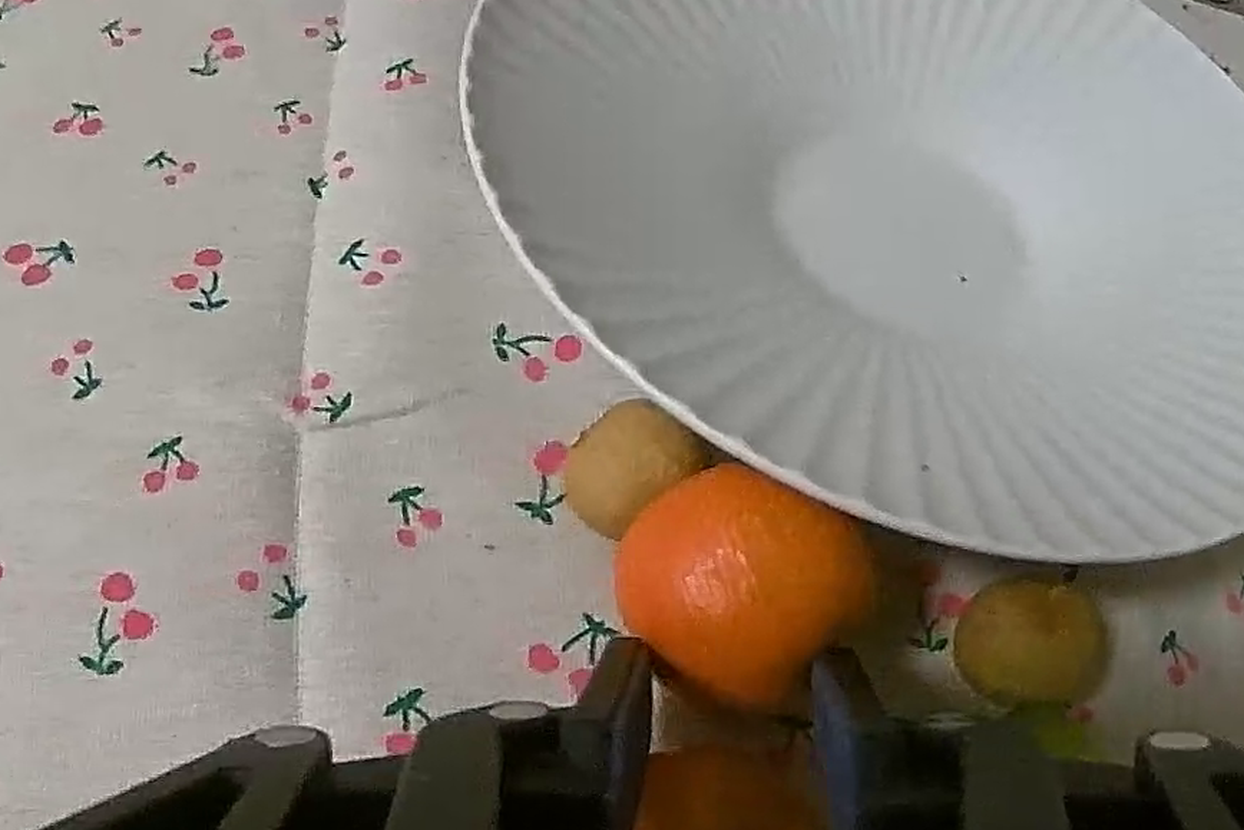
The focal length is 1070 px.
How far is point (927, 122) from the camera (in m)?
0.265
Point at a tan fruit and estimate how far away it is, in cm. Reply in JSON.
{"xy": [1028, 642], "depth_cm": 17.6}
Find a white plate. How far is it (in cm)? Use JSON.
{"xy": [869, 177], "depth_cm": 25.2}
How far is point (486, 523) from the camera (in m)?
0.186
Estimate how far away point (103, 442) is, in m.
0.174
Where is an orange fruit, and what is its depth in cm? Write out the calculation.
Pixel: (741, 578)
Edge pixels: (646, 506), (824, 648)
Apparent span = sqrt((824 - 646)^2 + (648 - 506)^2) = 228 px
True span: about 3.5 cm
Distance = focal length * true span / apparent span = 1070 * 3.5 / 228 = 16.4 cm
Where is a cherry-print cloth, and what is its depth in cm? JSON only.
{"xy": [96, 383], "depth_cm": 18.0}
